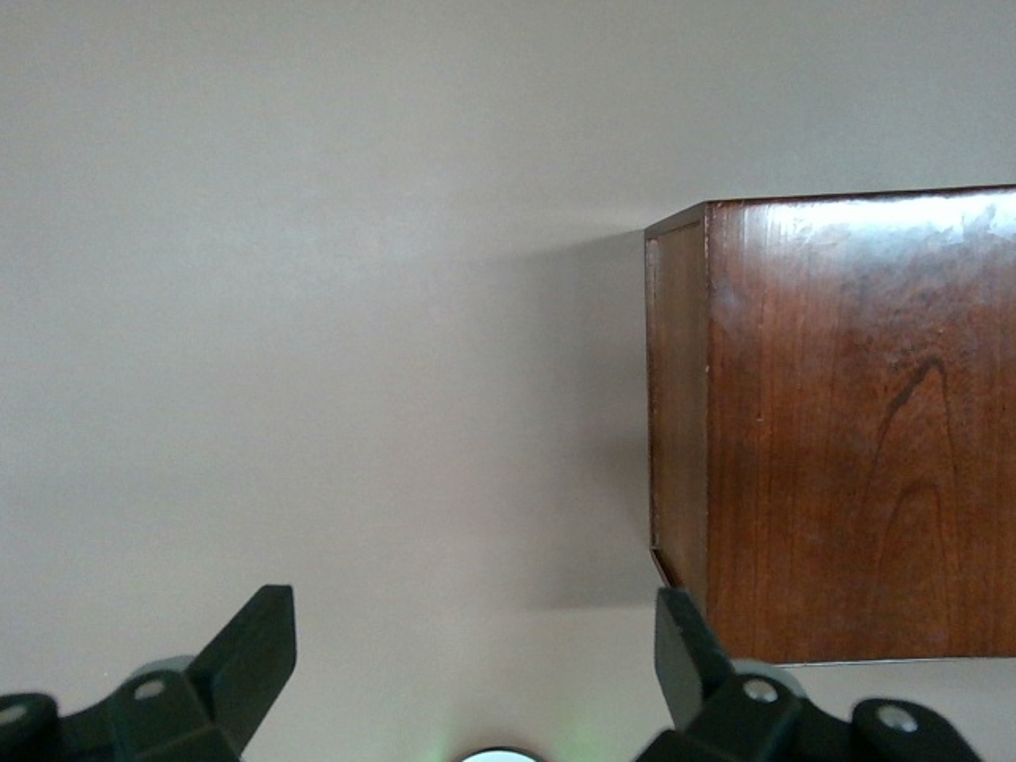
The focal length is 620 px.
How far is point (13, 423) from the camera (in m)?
0.658
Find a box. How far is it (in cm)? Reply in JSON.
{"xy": [858, 411], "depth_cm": 42.9}
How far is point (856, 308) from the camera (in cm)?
41.7
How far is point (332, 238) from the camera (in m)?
0.623
